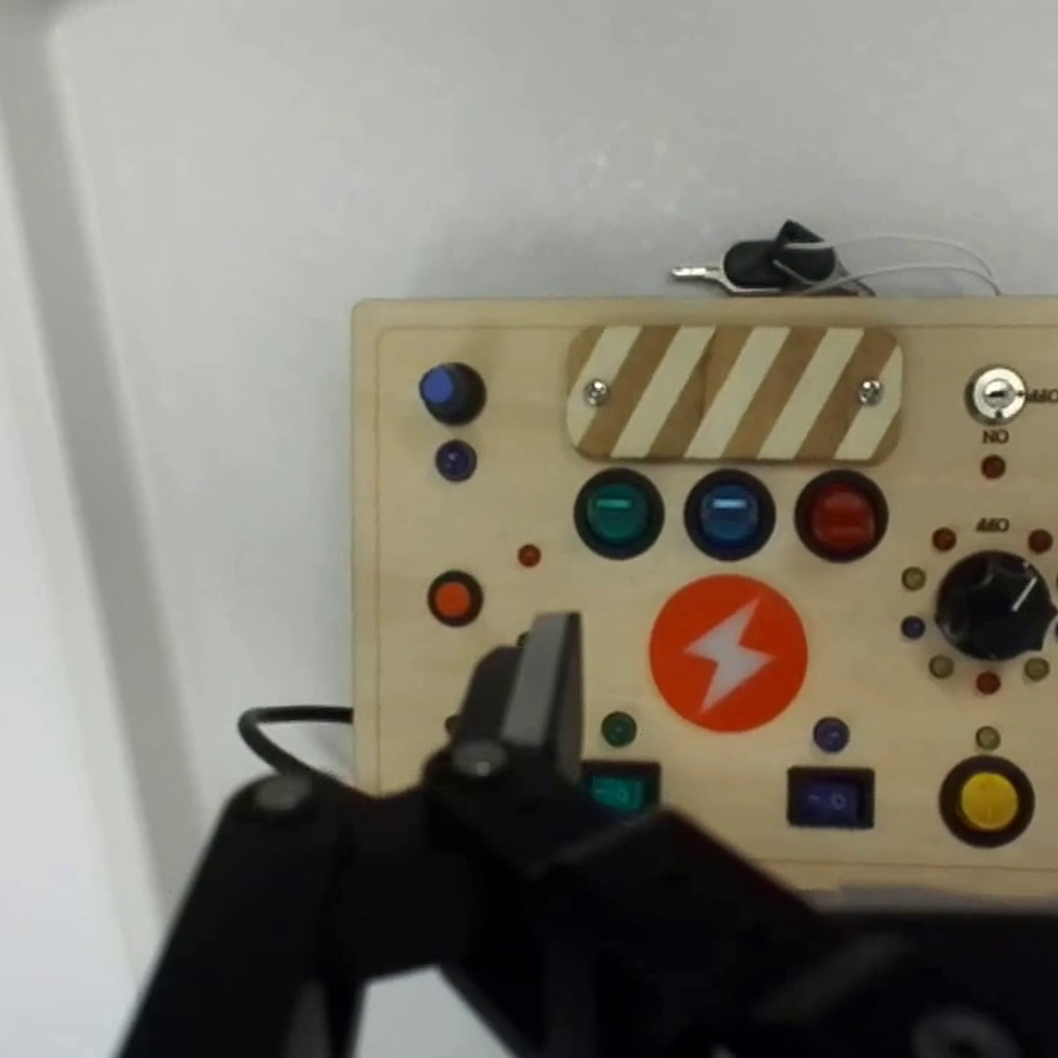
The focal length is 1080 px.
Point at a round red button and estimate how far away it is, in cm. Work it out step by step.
Position in the image: (839, 516)
Edge pixels: (809, 484), (874, 549)
Apparent size = sqrt((874 - 809)**2 + (549 - 484)**2) = 92 px
Real size ~ 2.2 cm
Depth = focal length * real size / apparent size = 1080 * 2.2 / 92 = 25.8 cm
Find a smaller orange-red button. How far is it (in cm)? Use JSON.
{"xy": [453, 597], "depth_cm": 27.4}
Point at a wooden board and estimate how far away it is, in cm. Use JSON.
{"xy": [857, 631], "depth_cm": 26.9}
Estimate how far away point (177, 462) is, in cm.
31.5
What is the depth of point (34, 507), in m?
0.291
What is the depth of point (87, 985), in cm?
33.0
